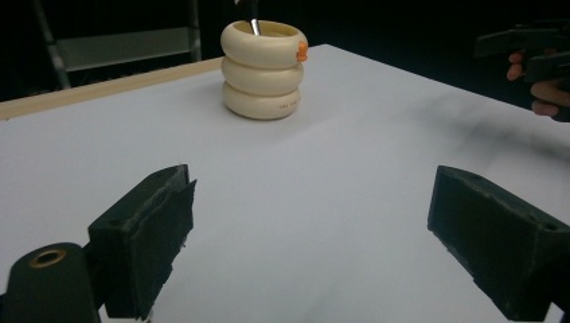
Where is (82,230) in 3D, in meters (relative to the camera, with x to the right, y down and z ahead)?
(-0.150, 0.051, 0.214)

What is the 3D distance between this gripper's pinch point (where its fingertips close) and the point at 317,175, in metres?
0.184

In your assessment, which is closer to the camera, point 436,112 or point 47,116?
point 47,116

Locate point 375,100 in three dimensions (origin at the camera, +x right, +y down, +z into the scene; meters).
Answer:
(0.144, -0.098, 0.463)

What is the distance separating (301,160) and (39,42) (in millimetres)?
1614

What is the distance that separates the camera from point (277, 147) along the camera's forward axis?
328 mm

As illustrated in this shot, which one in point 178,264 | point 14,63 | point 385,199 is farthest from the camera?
point 14,63

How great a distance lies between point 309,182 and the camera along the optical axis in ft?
0.938

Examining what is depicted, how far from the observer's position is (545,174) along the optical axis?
34.6cm

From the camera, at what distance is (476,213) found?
0.077 metres

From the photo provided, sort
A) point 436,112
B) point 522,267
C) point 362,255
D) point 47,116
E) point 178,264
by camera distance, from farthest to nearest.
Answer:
point 436,112 → point 47,116 → point 362,255 → point 178,264 → point 522,267

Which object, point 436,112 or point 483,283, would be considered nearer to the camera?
point 483,283

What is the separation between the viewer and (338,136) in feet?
1.183

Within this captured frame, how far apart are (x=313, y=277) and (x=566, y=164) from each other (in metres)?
0.382

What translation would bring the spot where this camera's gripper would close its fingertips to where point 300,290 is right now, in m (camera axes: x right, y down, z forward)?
(0.001, 0.079, 0.084)

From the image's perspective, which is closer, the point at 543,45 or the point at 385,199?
the point at 385,199

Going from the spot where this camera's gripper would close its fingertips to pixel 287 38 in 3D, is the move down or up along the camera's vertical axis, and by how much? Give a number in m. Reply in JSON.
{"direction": "up", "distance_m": 0.143}

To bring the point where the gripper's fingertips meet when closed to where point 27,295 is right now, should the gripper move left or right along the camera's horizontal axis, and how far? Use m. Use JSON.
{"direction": "left", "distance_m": 0.053}

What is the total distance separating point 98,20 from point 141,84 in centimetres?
147.0

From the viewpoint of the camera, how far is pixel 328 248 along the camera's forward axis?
0.227m

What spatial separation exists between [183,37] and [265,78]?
1.693 m

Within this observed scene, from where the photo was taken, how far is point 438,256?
23.3cm

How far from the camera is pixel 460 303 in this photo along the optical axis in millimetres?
203

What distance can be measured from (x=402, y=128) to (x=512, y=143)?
0.156 m

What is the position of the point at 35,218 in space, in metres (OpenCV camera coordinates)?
(-0.187, 0.043, 0.217)

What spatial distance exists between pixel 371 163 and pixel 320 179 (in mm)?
71

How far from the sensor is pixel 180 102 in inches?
15.05
